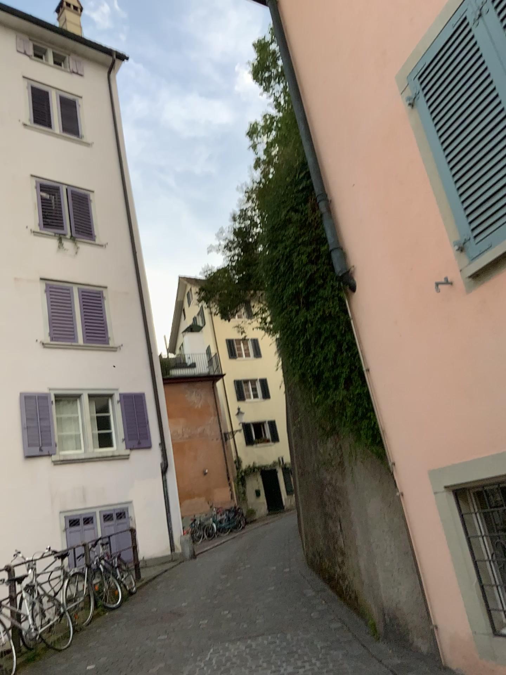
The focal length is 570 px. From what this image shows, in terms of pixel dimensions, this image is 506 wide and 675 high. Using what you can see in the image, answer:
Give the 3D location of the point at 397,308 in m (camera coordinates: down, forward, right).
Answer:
(-0.20, 4.22, 1.07)

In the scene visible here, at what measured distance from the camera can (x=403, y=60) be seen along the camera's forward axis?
395cm

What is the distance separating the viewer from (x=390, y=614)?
461cm

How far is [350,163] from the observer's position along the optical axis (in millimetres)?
4699

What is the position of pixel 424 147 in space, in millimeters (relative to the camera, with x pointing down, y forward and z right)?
(-1251, 3766, 1134)

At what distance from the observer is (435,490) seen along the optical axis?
3.94 m

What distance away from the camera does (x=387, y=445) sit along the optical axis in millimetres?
4543

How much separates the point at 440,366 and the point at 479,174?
4.10 ft

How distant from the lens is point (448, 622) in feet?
12.9

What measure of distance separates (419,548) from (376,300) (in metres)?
1.90

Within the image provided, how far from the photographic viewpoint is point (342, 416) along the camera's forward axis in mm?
4930

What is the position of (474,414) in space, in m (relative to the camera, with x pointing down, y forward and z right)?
(0.49, 3.52, 1.37)

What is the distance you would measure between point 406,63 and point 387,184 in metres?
0.82

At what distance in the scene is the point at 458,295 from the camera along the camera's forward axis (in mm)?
3580

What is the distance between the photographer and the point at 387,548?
4648 millimetres
